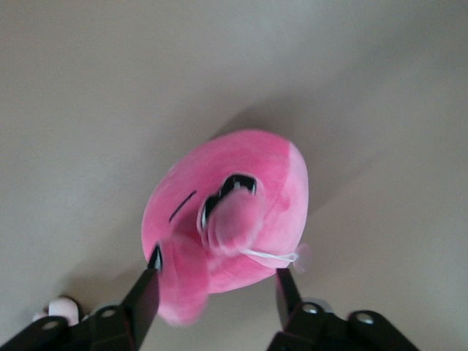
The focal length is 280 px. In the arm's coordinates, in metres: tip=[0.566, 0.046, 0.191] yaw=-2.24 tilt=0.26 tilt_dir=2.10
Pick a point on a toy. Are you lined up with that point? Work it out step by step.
Toy: pixel (227, 213)
Going straight down, the gripper lands at: (221, 256)
Error right in the picture: about 0.004 m
Error up in the picture: about 0.029 m
Picture right, in the arm's axes = (cos(yaw), sin(yaw)) = (cos(-2.24), sin(-2.24)) = (-0.620, -0.784)
Picture up, in the arm's axes = (-sin(yaw), cos(yaw)) = (0.784, -0.620)
Move = error right * picture right + error up * picture up = 0.004 * (-0.620, -0.784) + 0.029 * (0.784, -0.620) = (0.020, -0.021) m
New position = tip + move = (0.566, 0.046) + (0.020, -0.021) = (0.586, 0.025) m
Length of the move = sqrt(0.020^2 + (-0.021)^2) = 0.029 m
Lined up (within 0.02 m)? 0.029 >= 0.02, so no
